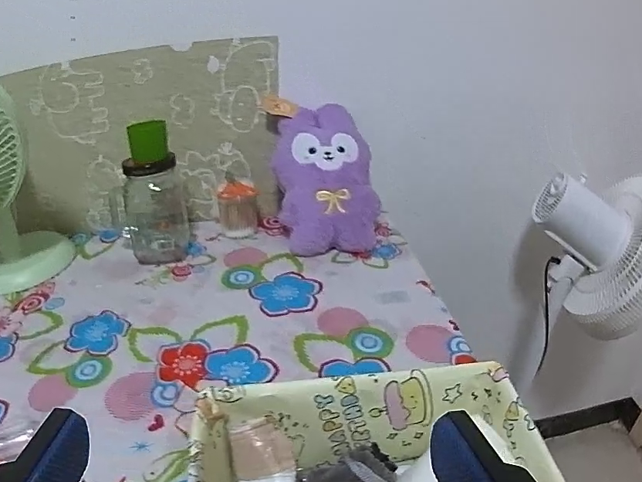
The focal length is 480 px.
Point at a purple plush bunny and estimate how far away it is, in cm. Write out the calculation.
Location: (328, 183)
Edge pixels: (280, 191), (369, 175)
Span in pixels = √((369 − 280)² + (191 − 175)²) = 90 px
Real span ≈ 12.3 cm
Distance from the camera = focal length × real span / span in pixels = 480 × 12.3 / 90 = 65.6 cm
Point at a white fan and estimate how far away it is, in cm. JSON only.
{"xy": [617, 252], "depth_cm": 57.9}
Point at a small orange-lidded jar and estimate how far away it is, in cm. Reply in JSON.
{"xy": [238, 210], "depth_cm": 66.5}
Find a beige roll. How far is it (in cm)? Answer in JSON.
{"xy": [258, 453], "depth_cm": 27.1}
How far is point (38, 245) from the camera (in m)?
0.673
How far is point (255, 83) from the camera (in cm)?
65.3
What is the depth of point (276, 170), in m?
0.645
